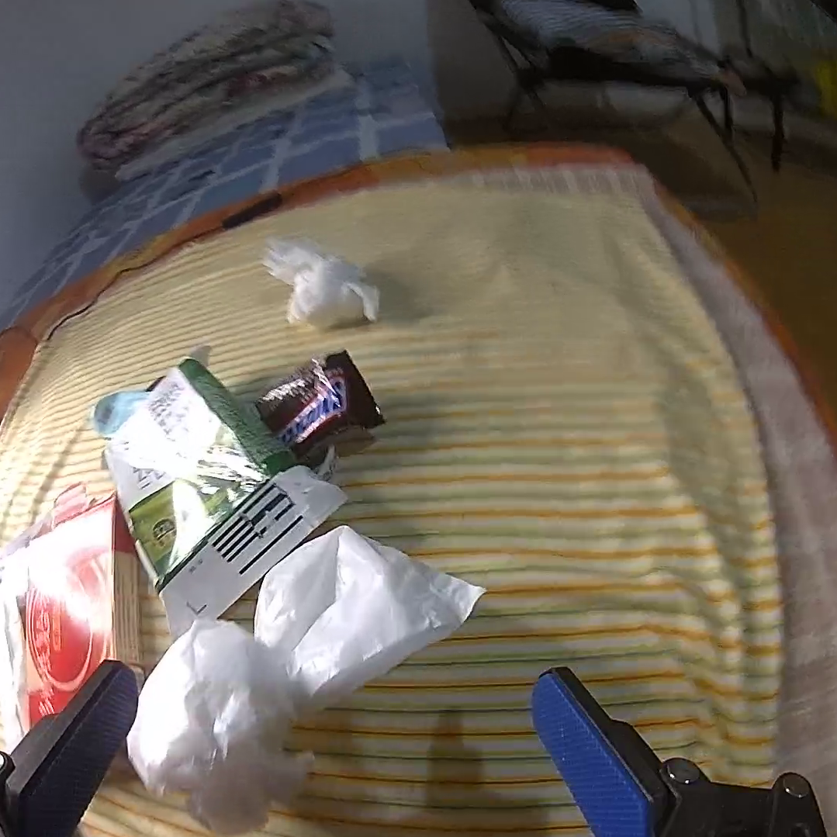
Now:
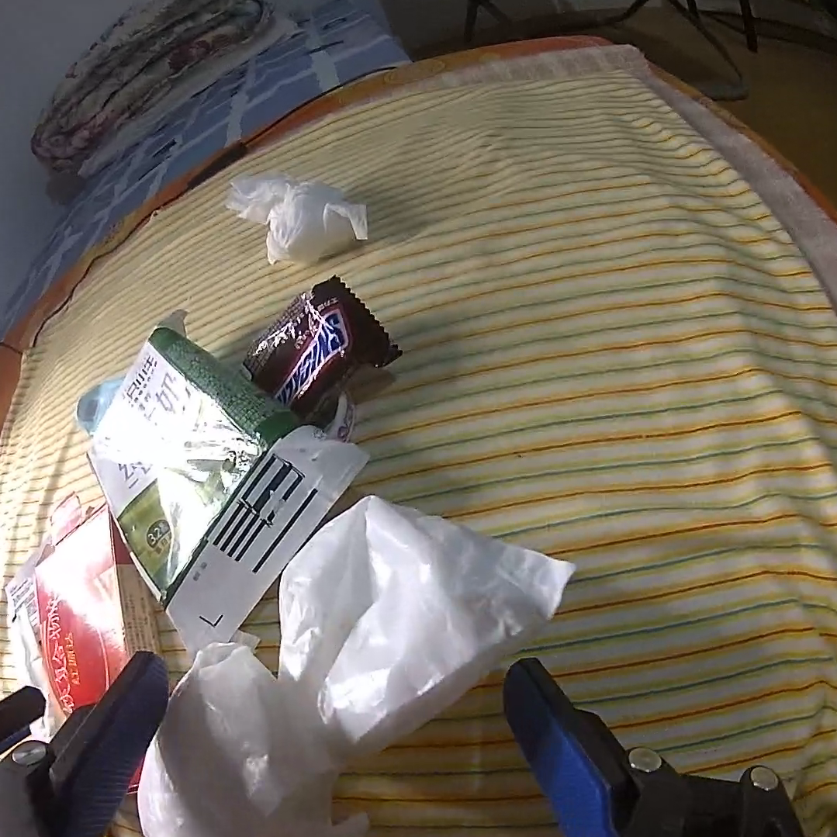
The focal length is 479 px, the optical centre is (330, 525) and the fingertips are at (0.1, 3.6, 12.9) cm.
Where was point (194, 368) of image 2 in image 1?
[216, 401]
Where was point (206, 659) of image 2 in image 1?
[202, 626]
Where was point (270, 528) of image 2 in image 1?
[260, 540]
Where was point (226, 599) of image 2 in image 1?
[212, 592]
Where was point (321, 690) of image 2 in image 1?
[290, 655]
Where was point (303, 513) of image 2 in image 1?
[289, 533]
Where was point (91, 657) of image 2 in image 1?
[75, 628]
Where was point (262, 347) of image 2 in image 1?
[274, 394]
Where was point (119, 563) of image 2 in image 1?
[116, 550]
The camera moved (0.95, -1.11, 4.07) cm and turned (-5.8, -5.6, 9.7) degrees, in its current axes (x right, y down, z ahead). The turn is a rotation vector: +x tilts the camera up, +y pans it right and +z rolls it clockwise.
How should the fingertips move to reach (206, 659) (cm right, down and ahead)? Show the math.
Match in image 1: (202, 626)
Lens distortion: small
With the camera's turn undone = (202, 626) rotated by (5.8, 5.6, -9.7) degrees = (267, 590)
Disparity in y = 590 − 659 = -69 px
Pixels from centre = 590 − 525 = 65 px
Depth = (focal length × move down − pixels from centre × move ahead) / disparity = (479 × (-1.11) − 65 × 4.07) / (-69) = (-531.69 − 264.55) / (-69) = -796.24 / (-69) = 11.5 cm
Right of the camera ≈ -3.2 cm
Down from the camera ≈ 3.4 cm
From the fingertips = (right, down, depth) − fingertips = (-3.2, 3.4, 11.5) − (0.1, 3.6, 12.9) = (-3.3, -0.2, -1.4) cm
Between the fingers? maybe
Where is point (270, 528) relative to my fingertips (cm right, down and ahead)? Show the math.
Match in image 1: (260, 540)
Lens distortion: small
With the camera's turn undone = (260, 540) rotated by (5.8, 5.6, -9.7) degrees = (306, 499)
Disparity in x = 306 − 270 = 36 px
Pixels from centre = 306 − 330 = -24 px
Depth = (focal length × move right − pixels from centre × move ahead) / disparity = (479 × 0.95 − (-24) × 4.07) / 36 = (455.05 − (-97.68)) / 36 = 552.73 / 36 = 15.4 cm
Right of the camera = (x − centre x) × depth / focal length = (270 − 330) × 15.4 / 479 = -1.9 cm
Down from the camera = (y − centre y) × depth / focal length = (528 − 525) × 15.4 / 479 = 0.1 cm
From the fingertips = (right, down, depth) − fingertips = (-1.9, 0.1, 15.4) − (0.1, 3.6, 12.9) = (-2.0, -3.5, 2.5) cm
Between the fingers? no
